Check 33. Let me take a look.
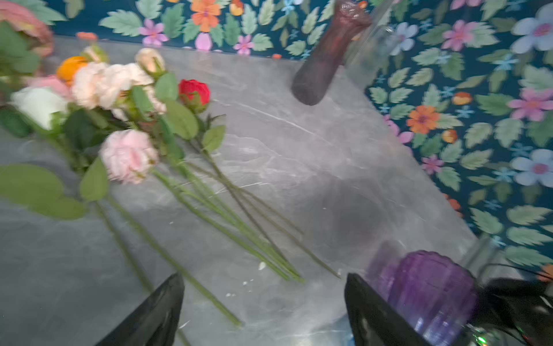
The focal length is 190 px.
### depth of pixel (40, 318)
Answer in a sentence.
Along the camera's viewing axis, pixel (40, 318) is 20.2 cm out.

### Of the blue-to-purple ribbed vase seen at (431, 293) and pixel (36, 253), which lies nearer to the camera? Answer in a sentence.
Between pixel (36, 253) and the blue-to-purple ribbed vase seen at (431, 293), the nearer to the camera turns out to be pixel (36, 253).

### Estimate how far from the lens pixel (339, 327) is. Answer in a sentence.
The camera depth at pixel (339, 327) is 30.4 cm.

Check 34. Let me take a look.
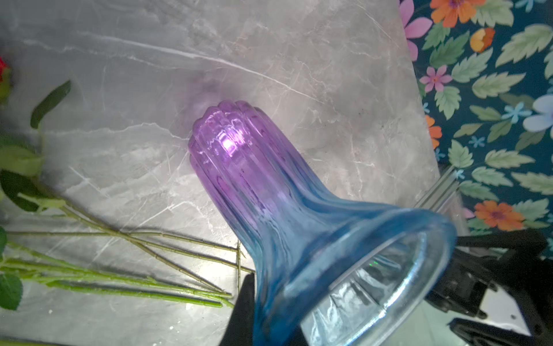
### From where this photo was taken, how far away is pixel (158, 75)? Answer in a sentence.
In this image, the depth of pixel (158, 75) is roughly 24.8 cm.

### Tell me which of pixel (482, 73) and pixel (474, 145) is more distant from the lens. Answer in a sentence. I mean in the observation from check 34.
Comparing how far pixel (482, 73) and pixel (474, 145) are from the camera, the farther is pixel (474, 145).

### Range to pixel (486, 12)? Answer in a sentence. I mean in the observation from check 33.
Pixel (486, 12) appears at a camera distance of 50.1 cm.

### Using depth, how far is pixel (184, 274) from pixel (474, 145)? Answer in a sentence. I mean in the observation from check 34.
Pixel (474, 145) lies at a distance from pixel (184, 274) of about 69.8 cm.

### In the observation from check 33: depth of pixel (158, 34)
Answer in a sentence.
Judging by eye, pixel (158, 34) is 47.5 cm from the camera.

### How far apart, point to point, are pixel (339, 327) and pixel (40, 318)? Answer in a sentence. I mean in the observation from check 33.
distance from pixel (339, 327) to pixel (40, 318) is roughly 37.8 cm

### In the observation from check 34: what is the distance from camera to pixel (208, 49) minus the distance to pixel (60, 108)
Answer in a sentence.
Taking pixel (60, 108) as the reference, pixel (208, 49) is farther away by 5.5 cm.

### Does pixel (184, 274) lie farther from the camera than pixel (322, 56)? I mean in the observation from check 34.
no

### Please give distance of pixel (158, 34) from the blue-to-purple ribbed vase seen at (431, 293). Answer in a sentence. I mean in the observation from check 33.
Measured point to point, pixel (158, 34) and the blue-to-purple ribbed vase seen at (431, 293) are 74.3 cm apart.

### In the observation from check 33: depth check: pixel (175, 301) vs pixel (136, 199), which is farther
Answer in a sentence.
Of the two, pixel (175, 301) and pixel (136, 199), the farther is pixel (136, 199).

